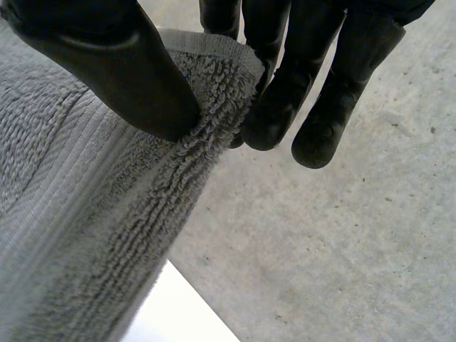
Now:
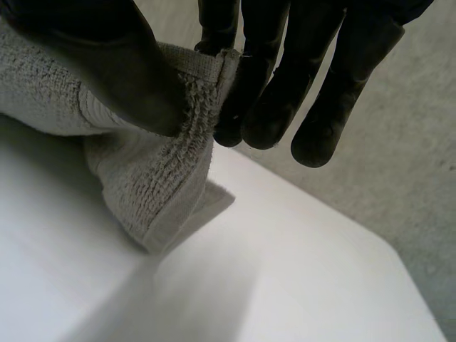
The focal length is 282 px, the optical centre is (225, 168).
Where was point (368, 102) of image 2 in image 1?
[328, 280]
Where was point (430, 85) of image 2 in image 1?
[392, 284]
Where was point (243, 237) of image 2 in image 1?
out of view
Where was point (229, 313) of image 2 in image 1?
out of view
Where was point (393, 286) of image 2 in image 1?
out of view
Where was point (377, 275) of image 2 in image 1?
out of view
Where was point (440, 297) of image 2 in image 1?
out of view
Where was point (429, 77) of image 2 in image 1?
[392, 275]
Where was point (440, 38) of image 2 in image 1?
[405, 241]
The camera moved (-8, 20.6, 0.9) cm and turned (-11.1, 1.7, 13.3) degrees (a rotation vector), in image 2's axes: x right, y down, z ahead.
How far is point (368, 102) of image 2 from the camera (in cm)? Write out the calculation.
Same point in image 1: (328, 280)
Lens distortion: small
With the camera's turn undone = (328, 280) rotated by (11.1, -1.7, -13.3) degrees = (330, 197)
Shift in y = 197 - 102 = 95 px
Pixels from centre = 197 - 168 = 29 px
Depth = (focal length · move down - pixels from centre · move ahead) / shift = (282 · 20.6 - 29 · 0.9) / 95 = (5809.2 - 26.1) / 95 = 5783.1 / 95 = 60.9 cm
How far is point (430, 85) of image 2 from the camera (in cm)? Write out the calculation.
Same point in image 1: (392, 284)
Lens distortion: small
With the camera's turn undone = (392, 284) rotated by (11.1, -1.7, -13.3) degrees = (389, 186)
Shift in y = 186 - 85 = 101 px
Pixels from centre = 186 - 168 = 18 px
Depth = (focal length · move down - pixels from centre · move ahead) / shift = (282 · 20.6 - 18 · 0.9) / 101 = (5809.2 - 16.2) / 101 = 5793 / 101 = 57.4 cm
